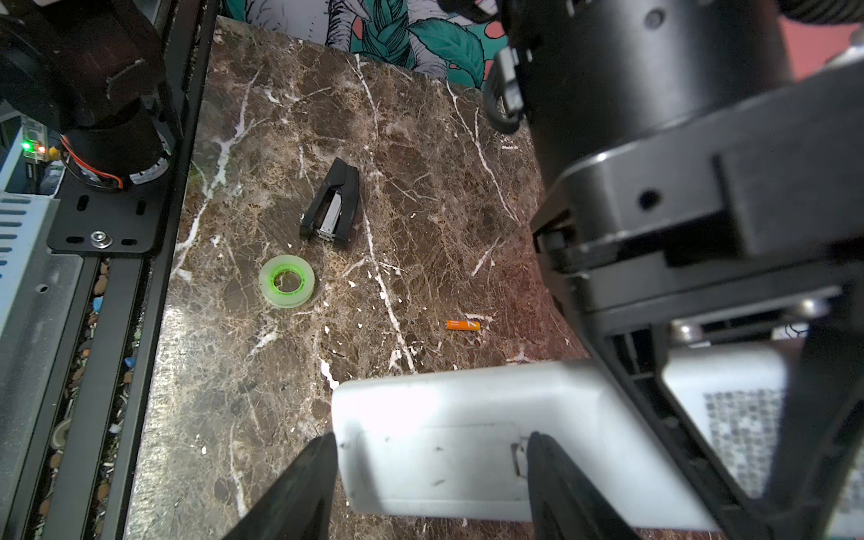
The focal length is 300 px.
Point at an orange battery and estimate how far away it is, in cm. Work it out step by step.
Position in the image: (454, 325)
Endpoints: (446, 324), (479, 326)
Span in the image = sqrt((479 - 446)^2 + (326 - 324)^2) = 33 px
Real span ≈ 4.1 cm
Depth = focal length * real span / span in the image = 300 * 4.1 / 33 = 37.3 cm
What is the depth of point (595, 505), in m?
0.064
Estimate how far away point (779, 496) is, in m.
0.077
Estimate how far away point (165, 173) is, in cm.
30.1
